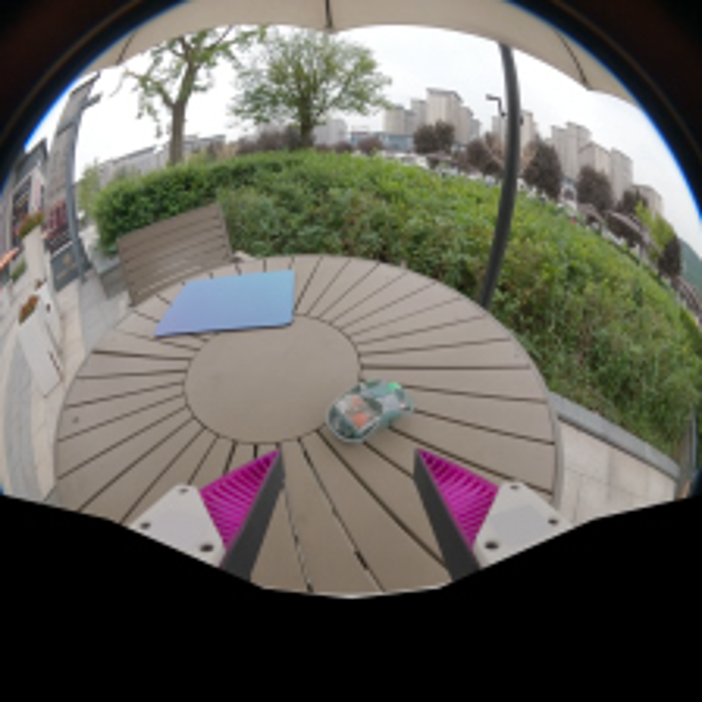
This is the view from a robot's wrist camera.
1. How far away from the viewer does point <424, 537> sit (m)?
0.196 m
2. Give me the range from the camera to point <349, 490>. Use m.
0.235 m
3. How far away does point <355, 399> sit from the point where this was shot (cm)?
28.7 cm
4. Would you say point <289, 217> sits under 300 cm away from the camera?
Yep
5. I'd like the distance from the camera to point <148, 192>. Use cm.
205.2 cm
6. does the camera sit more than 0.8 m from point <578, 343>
Yep
